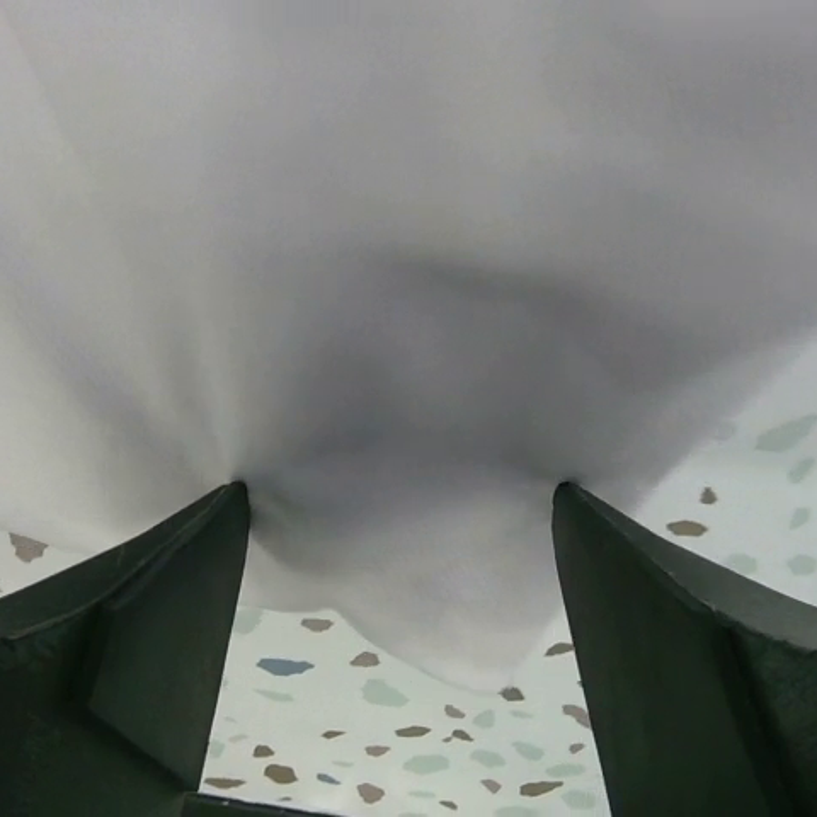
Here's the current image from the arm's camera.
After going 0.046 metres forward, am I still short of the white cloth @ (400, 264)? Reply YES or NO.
NO

